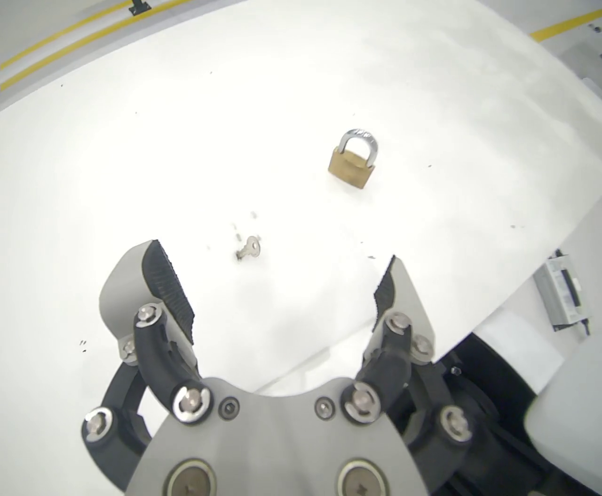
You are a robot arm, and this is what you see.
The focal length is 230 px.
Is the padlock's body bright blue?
No, the padlock's body is a brass or gold colour.

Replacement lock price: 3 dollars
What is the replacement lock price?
3 dollars

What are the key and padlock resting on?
They are resting on a white table.

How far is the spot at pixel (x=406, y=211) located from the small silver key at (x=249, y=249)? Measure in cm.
17.1 cm

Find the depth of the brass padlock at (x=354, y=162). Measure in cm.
22.1 cm

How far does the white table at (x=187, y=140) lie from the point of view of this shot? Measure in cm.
26.9 cm

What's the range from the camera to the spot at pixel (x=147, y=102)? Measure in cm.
29.1 cm

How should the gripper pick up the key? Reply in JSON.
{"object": "key", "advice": "Close the fingers slowly near the table surface and pinch the key gently by its wider end."}

